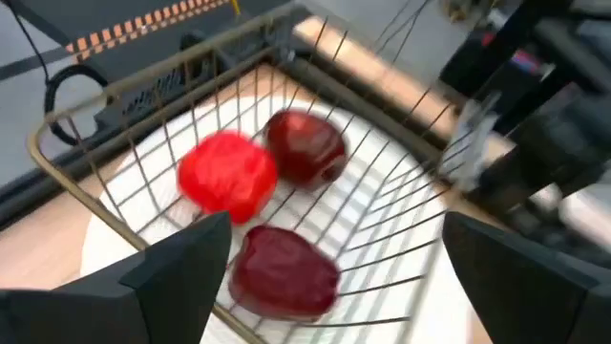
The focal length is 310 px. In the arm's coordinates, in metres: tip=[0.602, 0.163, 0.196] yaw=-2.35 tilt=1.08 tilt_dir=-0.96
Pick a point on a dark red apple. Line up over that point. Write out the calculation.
Dark red apple: pixel (305, 146)
Spot straight below the gripper: (247, 339)
Gap right in the picture ≈ 0.020 m
Gap up in the picture ≈ 0.139 m
Picture right, in the arm's axes = (cos(yaw), sin(yaw)) = (cos(-2.35), sin(-2.35)) = (-0.703, -0.711)
Picture up, in the arm's axes = (-sin(yaw), cos(yaw)) = (0.711, -0.703)
Move = gap right × picture right + gap up × picture up = 0.020 × (-0.703, -0.711) + 0.139 × (0.711, -0.703) = (0.085, -0.112) m
Goal = tip + move = (0.602, 0.163) + (0.085, -0.112) = (0.687, 0.051) m
Distance to move = √(0.085² + (-0.112)²) = 0.141 m
Lined up already (within 0.02 m)? 0.141 ≥ 0.02, so no
